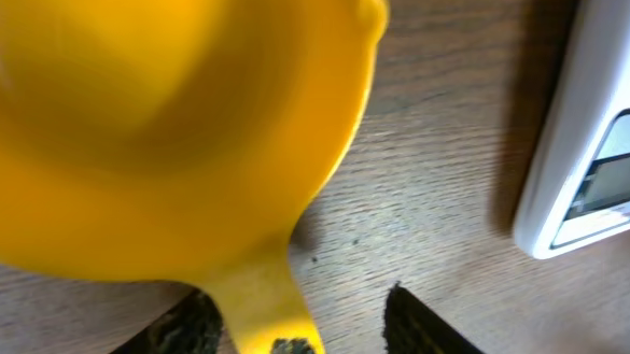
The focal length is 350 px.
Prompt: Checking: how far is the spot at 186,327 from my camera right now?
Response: From where the picture was taken, the spot at 186,327 is about 6.9cm away.

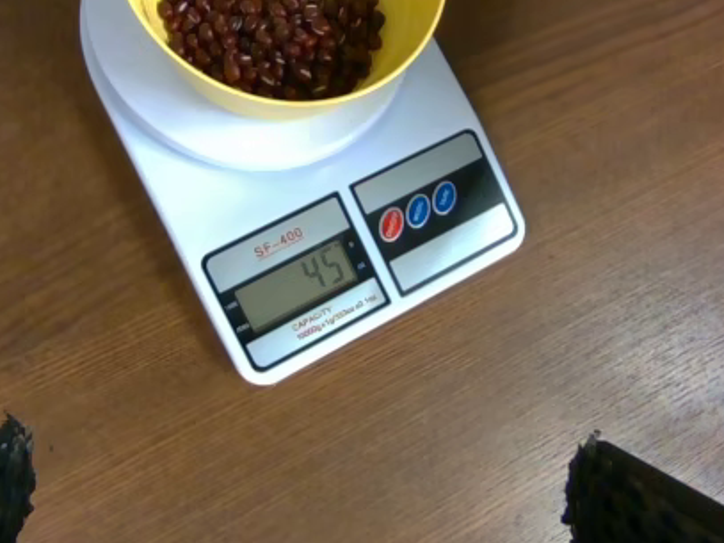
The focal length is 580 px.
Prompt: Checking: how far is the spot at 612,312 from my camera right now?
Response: From where the picture was taken, the spot at 612,312 is about 30.9cm away.

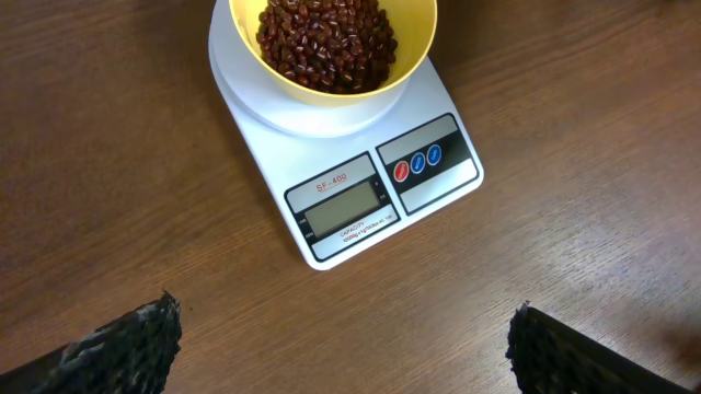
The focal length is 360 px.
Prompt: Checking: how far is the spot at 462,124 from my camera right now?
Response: From where the picture was taken, the spot at 462,124 is about 28.2cm away.

